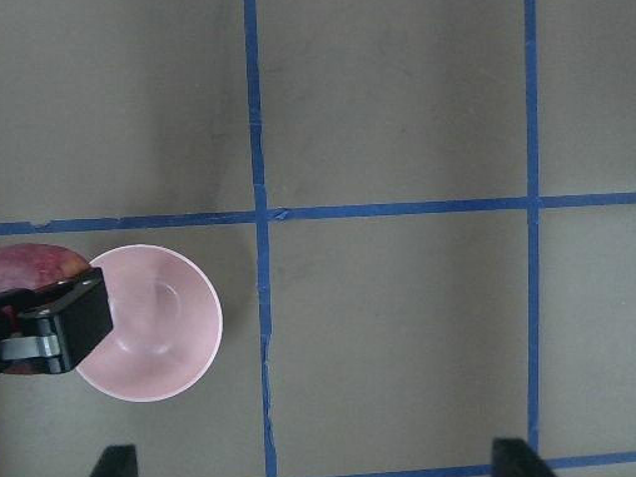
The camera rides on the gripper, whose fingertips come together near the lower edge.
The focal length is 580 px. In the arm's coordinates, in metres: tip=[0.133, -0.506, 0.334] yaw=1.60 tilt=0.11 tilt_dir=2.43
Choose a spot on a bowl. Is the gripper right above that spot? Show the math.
Bowl: at (160, 347)
Spot straight below the gripper: (257, 304)
Offset right in the picture ≈ -0.084 m
Offset up in the picture ≈ -0.036 m
Picture right, in the arm's axes = (cos(yaw), sin(yaw)) = (cos(1.60), sin(1.60)) = (-0.029, 1.000)
Picture up, in the arm's axes = (-sin(yaw), cos(yaw)) = (-1.000, -0.029)
Move = offset right × picture right + offset up × picture up = -0.084 × (-0.029, 1.000) + (-0.036) × (-1.000, -0.029) = (0.038, -0.083) m
Target = tip + move = (0.133, -0.506) + (0.038, -0.083) = (0.171, -0.589) m
Length of the move = √(0.038² + (-0.083)²) = 0.091 m
Lined up (within 0.02 m)? 0.091 ≥ 0.02, so no
